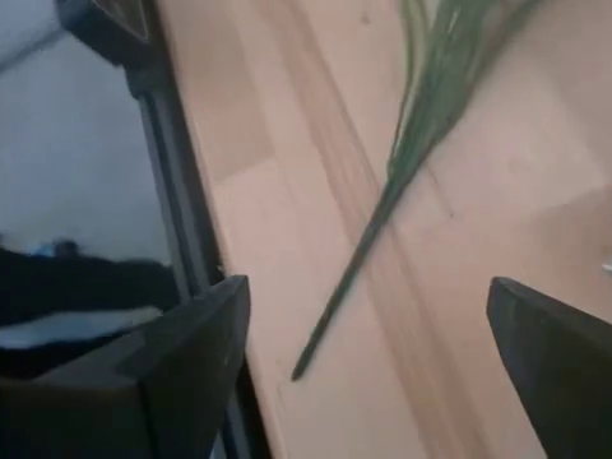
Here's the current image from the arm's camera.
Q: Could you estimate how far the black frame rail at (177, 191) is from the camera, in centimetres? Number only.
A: 24.8
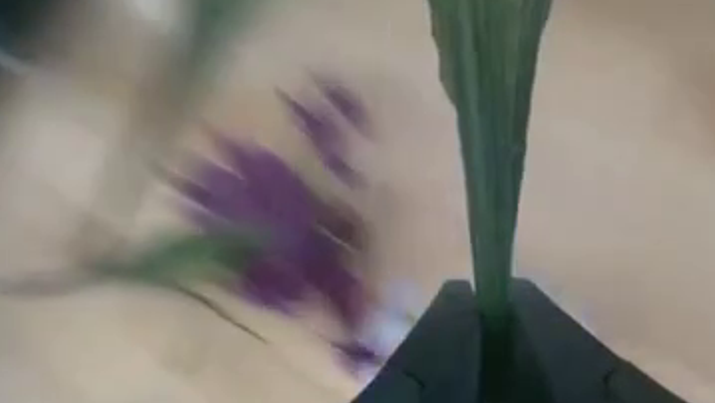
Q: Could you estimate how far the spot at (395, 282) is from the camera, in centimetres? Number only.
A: 35.1
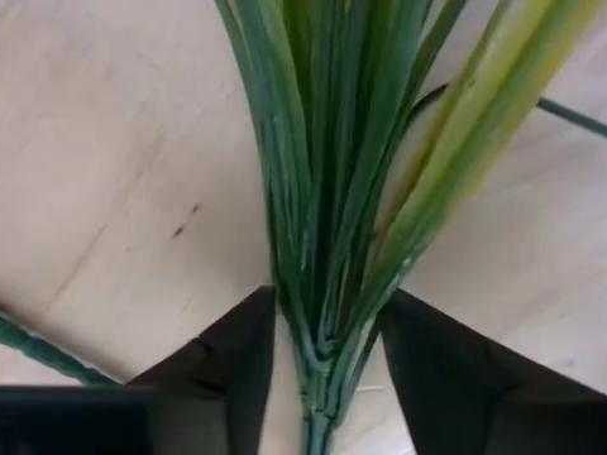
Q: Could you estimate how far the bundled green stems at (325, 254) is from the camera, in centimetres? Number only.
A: 9.4
